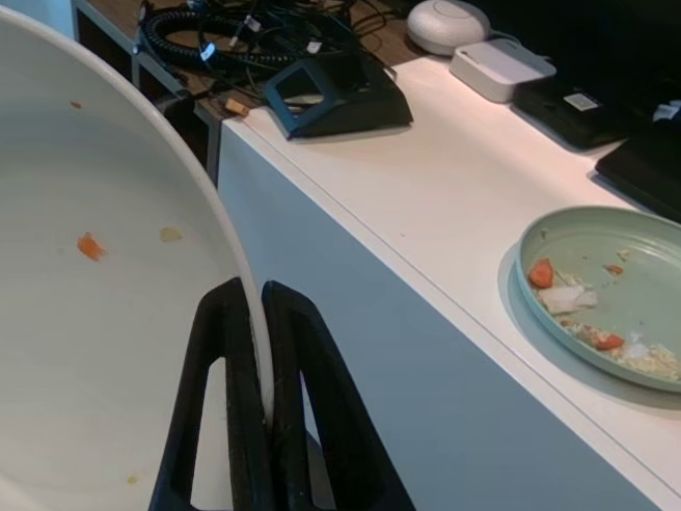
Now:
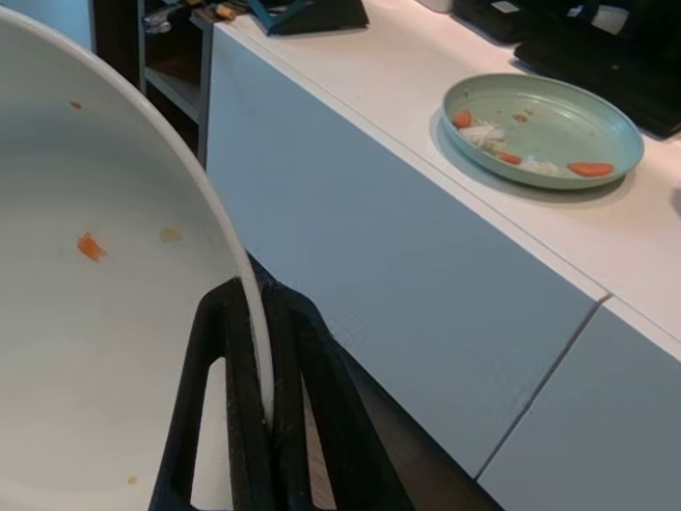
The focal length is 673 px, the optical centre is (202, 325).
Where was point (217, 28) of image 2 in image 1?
[226, 127]
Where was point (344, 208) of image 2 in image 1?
[382, 364]
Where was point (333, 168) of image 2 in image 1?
[370, 317]
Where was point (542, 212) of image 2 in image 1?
[652, 423]
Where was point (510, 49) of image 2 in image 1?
[589, 158]
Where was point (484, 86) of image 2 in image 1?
[566, 223]
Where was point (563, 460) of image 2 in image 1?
out of view
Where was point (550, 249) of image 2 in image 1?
[677, 495]
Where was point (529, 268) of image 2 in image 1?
out of view
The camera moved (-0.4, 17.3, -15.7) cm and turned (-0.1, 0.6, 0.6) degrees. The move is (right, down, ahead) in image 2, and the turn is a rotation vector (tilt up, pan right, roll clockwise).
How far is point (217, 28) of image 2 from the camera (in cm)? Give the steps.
In image 1: (226, 127)
Lens distortion: small
With the camera's turn undone = (226, 127) rotated by (0.1, -0.6, -0.6) degrees = (217, 126)
Shift in y = 126 − 28 = 98 px
Pixels from centre = 126 − 325 = -199 px
Depth = (focal length × move down − pixels from centre × move ahead) ÷ shift = (673 × 17.3 − (-199) × (-15.7)) ÷ 98 = (11642.9 − 3124.3) ÷ 98 = 8518.6 ÷ 98 = 86.9 cm
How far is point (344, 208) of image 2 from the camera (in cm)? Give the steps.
In image 1: (382, 364)
Lens distortion: small
With the camera's turn undone = (382, 364) rotated by (0.1, -0.6, -0.6) degrees = (375, 361)
Shift in y = 361 − 208 = 153 px
Pixels from centre = 361 − 325 = 36 px
Depth = (focal length × move down − pixels from centre × move ahead) ÷ shift = (673 × 17.3 − 36 × (-15.7)) ÷ 153 = (11642.9 − (-565.2)) ÷ 153 = 12208.1 ÷ 153 = 79.8 cm
